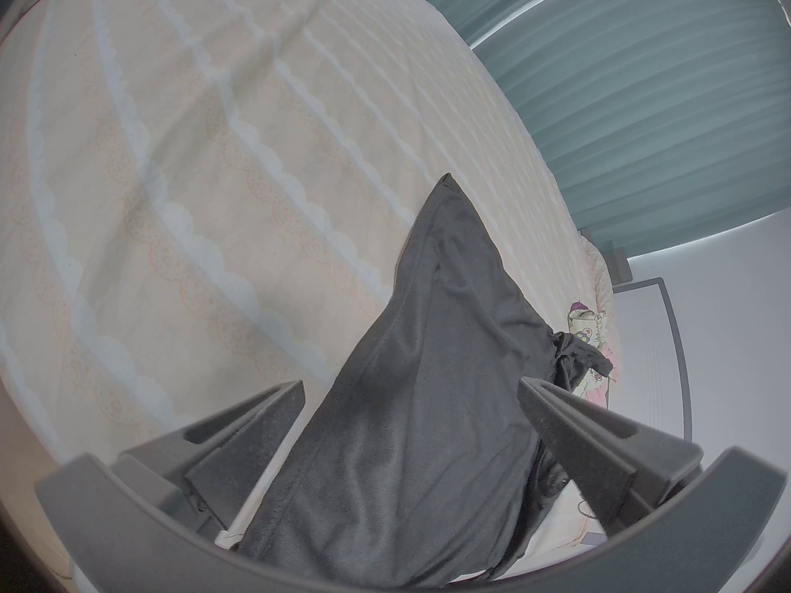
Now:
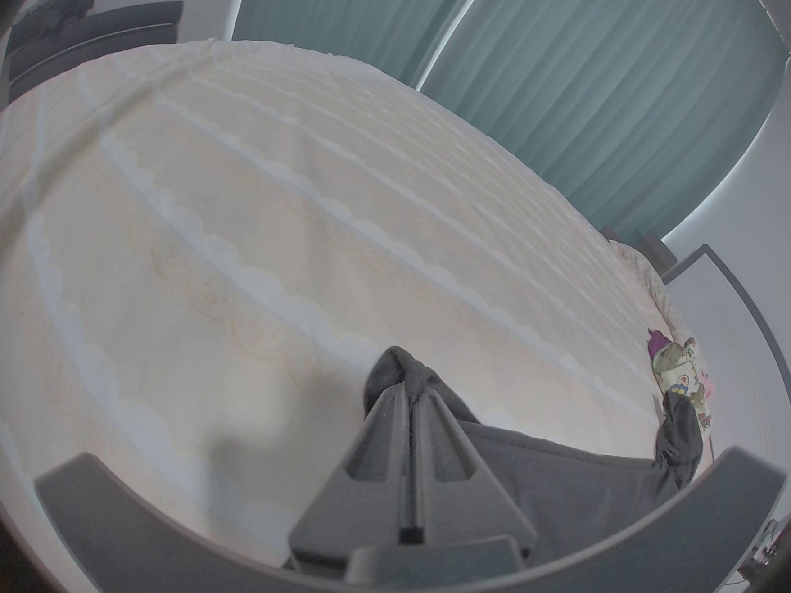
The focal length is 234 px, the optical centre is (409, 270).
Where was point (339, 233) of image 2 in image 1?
[430, 141]
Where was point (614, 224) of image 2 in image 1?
[592, 228]
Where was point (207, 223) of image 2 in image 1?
[385, 113]
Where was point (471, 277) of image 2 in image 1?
[475, 185]
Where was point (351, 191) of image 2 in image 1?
[434, 124]
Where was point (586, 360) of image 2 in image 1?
[520, 259]
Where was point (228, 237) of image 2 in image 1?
[394, 123]
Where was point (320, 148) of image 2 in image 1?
[420, 93]
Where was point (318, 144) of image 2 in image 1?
[419, 90]
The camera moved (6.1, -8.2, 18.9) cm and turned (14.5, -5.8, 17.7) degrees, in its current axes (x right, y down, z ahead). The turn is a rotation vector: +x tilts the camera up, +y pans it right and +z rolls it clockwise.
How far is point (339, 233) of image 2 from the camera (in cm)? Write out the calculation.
Match in image 1: (430, 141)
Lens distortion: too large to triangulate
Estimated depth ~ 14.2 cm
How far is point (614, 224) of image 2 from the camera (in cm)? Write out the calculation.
Match in image 1: (592, 228)
Lens distortion: too large to triangulate
Estimated depth ~ 119.8 cm
